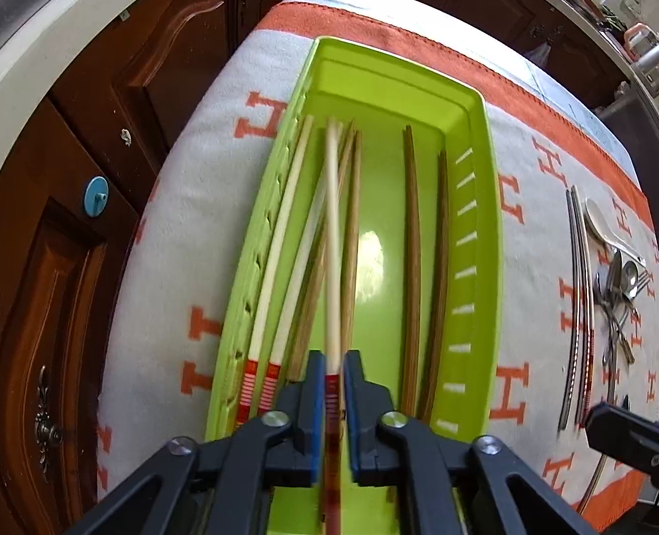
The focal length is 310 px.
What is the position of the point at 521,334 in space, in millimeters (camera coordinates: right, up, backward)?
(134, -45, -179)

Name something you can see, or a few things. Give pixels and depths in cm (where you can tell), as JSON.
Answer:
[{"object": "cabinet doors", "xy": [57, 295]}, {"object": "wooden chopsticks", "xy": [352, 245], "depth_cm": 16.4}, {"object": "red-banded handle", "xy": [333, 443]}, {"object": "green tray", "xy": [481, 226], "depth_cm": 15.0}]

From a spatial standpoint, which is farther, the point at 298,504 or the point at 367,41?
the point at 367,41

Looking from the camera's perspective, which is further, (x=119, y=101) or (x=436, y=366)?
(x=119, y=101)

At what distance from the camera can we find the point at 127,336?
13.2 cm

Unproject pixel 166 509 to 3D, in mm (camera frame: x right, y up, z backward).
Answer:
(-34, -49, -41)

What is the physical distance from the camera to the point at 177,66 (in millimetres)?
273

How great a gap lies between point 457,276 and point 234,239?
0.12 metres

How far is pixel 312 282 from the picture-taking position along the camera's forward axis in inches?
6.10

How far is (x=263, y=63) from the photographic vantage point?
19.2 centimetres

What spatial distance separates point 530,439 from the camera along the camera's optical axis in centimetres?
16.1

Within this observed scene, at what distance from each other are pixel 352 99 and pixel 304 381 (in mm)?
188

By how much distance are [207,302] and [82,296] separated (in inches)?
7.51

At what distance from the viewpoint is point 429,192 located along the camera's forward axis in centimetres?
18.7

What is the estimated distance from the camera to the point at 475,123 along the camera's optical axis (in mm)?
170

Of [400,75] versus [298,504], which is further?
[400,75]

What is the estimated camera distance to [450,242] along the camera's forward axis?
175mm

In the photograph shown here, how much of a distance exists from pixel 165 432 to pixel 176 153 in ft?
0.53
